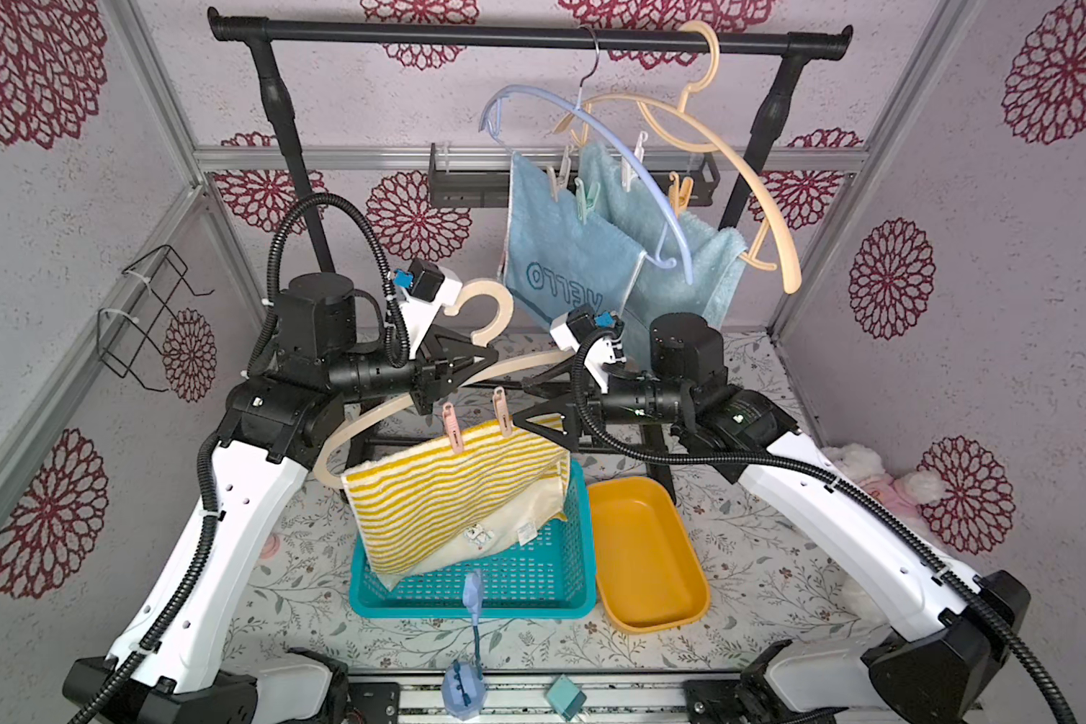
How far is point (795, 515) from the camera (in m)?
0.487
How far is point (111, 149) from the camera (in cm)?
77.0
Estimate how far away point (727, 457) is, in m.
0.512
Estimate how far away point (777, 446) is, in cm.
49.4
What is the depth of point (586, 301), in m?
0.782
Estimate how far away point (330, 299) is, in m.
0.465
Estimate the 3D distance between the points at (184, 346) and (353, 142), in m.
0.469
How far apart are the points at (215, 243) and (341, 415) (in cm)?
75.1
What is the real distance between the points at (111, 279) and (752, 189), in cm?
85.7
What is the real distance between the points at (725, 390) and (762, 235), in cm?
17.9
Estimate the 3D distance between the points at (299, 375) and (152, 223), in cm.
59.8
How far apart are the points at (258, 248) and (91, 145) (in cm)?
38.1
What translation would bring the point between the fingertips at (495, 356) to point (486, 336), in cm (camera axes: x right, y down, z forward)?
-0.9, -2.1, -1.6
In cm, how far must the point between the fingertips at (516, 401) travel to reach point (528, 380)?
3.5
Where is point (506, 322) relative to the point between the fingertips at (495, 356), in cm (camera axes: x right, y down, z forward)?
1.3, -3.6, -2.3
